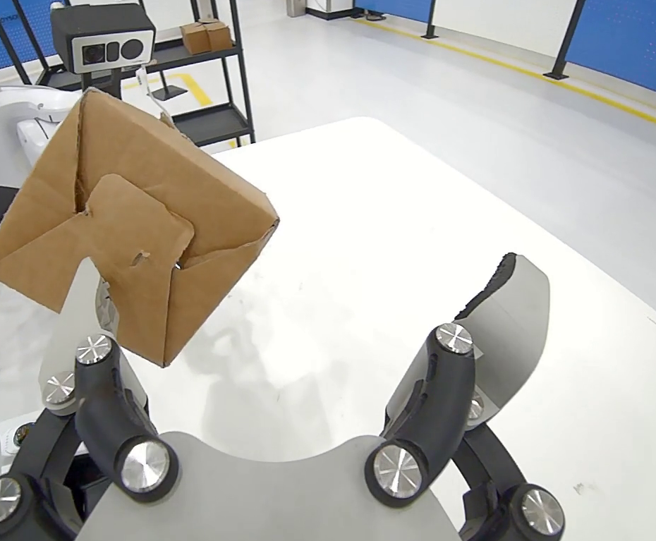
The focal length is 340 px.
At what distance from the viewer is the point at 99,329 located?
3.51 inches

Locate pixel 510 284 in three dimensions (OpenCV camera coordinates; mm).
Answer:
(44, 4, 90)

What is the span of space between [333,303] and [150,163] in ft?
1.06

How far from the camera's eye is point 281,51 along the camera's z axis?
125.45 inches

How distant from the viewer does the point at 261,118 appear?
7.112 feet

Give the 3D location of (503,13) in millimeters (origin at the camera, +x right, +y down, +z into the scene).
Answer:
(1447, -2083, 2691)

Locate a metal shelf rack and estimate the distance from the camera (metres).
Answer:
[211, 125], 1.398 metres

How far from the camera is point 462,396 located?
7.4 cm

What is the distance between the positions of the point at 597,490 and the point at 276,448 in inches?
10.76

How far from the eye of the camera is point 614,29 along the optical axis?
7.152 feet

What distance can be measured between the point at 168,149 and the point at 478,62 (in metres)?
3.43

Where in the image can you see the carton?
(136, 214)

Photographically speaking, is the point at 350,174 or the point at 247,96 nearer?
the point at 350,174

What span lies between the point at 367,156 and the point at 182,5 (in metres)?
4.21

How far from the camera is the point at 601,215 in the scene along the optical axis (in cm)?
152.4

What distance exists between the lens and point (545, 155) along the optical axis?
184.7 centimetres

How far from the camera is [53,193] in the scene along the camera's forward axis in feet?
0.39

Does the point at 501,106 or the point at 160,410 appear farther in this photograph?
the point at 501,106

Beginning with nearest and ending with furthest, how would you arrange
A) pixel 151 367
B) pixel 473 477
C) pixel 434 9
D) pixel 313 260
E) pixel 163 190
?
pixel 473 477 → pixel 163 190 → pixel 151 367 → pixel 313 260 → pixel 434 9
